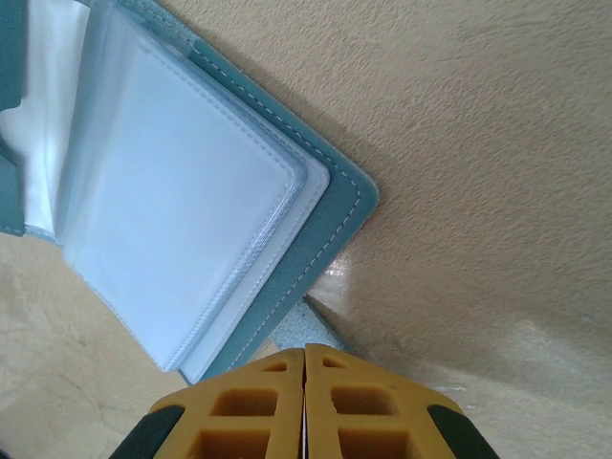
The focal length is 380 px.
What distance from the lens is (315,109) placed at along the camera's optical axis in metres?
0.085

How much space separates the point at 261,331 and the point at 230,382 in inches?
1.44

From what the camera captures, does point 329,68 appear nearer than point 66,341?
Yes

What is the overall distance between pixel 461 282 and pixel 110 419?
0.203 m

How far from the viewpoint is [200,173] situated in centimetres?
9.5

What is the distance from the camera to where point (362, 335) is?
0.102 meters

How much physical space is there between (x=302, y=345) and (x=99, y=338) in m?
0.116

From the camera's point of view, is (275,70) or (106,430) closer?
(275,70)

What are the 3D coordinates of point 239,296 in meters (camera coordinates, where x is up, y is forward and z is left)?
(-0.019, 0.105, 0.018)

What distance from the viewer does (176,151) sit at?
0.097m

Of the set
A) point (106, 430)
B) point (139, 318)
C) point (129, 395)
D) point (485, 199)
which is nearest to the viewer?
point (485, 199)

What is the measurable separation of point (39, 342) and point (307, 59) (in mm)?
219

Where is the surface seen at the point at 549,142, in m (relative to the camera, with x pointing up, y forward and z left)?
(0.015, 0.067, -0.044)

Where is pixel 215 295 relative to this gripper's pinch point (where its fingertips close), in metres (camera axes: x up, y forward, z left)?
(0.015, 0.012, 0.025)

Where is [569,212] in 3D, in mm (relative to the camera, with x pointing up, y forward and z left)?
(3, 70, -49)

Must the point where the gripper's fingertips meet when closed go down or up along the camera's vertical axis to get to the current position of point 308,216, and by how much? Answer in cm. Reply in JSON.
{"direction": "up", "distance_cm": 3.6}

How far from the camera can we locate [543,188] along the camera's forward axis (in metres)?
0.070

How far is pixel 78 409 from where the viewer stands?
21.7 centimetres

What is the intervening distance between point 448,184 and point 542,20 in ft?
0.103

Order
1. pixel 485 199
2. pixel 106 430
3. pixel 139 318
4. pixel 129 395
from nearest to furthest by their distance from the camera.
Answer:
pixel 485 199
pixel 139 318
pixel 129 395
pixel 106 430

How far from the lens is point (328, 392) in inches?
2.70

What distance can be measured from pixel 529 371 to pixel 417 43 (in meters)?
0.075

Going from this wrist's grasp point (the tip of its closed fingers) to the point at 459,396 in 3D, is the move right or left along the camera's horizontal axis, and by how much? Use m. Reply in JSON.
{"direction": "right", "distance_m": 0.039}

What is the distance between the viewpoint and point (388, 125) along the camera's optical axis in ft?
0.259

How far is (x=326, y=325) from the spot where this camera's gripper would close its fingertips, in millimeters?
14

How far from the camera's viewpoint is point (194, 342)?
11.9cm

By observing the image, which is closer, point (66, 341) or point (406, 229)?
point (406, 229)
